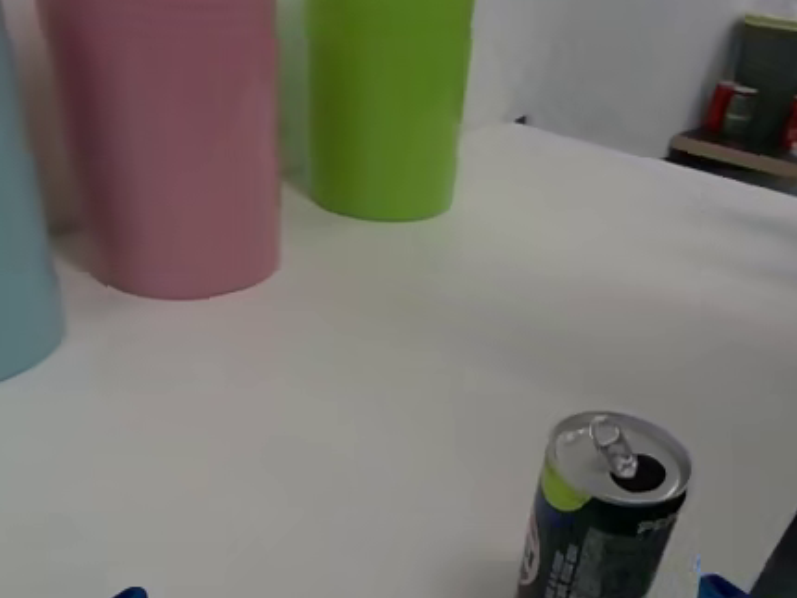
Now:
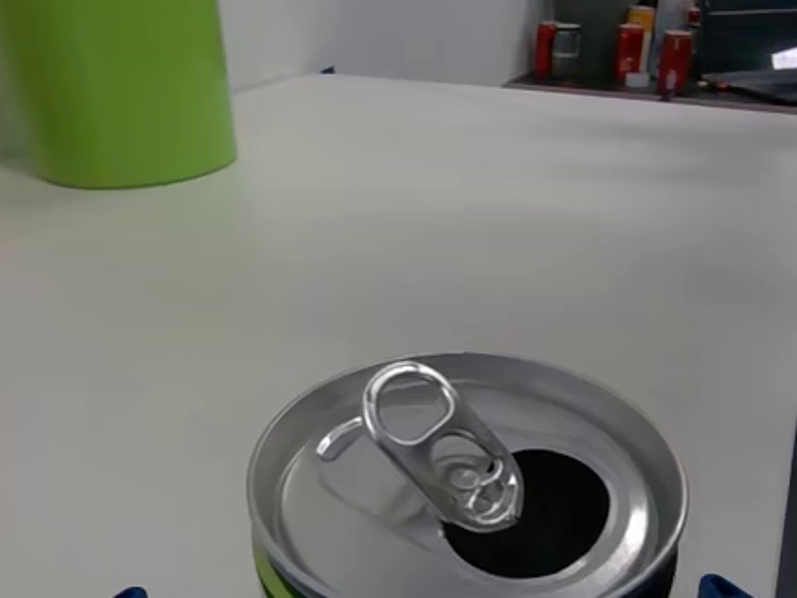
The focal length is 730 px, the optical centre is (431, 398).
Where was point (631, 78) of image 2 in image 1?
[796, 147]
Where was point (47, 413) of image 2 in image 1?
[349, 383]
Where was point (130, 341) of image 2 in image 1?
[392, 344]
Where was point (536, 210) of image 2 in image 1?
[675, 290]
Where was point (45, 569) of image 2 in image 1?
[365, 471]
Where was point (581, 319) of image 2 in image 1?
[689, 383]
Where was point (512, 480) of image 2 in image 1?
[634, 463]
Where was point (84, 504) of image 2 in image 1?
[379, 441]
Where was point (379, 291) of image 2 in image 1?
[553, 337]
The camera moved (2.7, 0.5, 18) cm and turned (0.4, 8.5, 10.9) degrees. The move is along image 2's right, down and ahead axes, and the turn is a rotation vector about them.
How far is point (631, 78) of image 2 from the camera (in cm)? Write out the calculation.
Match in image 1: (796, 147)
Lens distortion: small
With the camera's turn undone = (796, 147) rotated by (-0.4, -8.5, -10.9) degrees = (620, 115)
Disparity in y = 115 - 78 = 37 px
Pixels from centre = 115 - 398 = -283 px
Depth = (focal length * move down - pixels from centre * move ahead) / disparity = (730 * 0.5 - (-283) * 18) / 37 = (365 - (-5094)) / 37 = 5459 / 37 = 147.5 cm
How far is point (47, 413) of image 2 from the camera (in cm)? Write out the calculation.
Match in image 1: (349, 383)
Lens distortion: small
With the camera's turn undone = (349, 383) rotated by (-0.4, -8.5, -10.9) degrees = (236, 414)
Disparity in x = 236 - 47 = 189 px
Pixels from centre = 236 - 431 = -195 px
Depth = (focal length * move right - pixels from centre * move ahead) / disparity = (730 * 2.7 - (-195) * 18) / 189 = (1971 - (-3510)) / 189 = 5481 / 189 = 29.0 cm
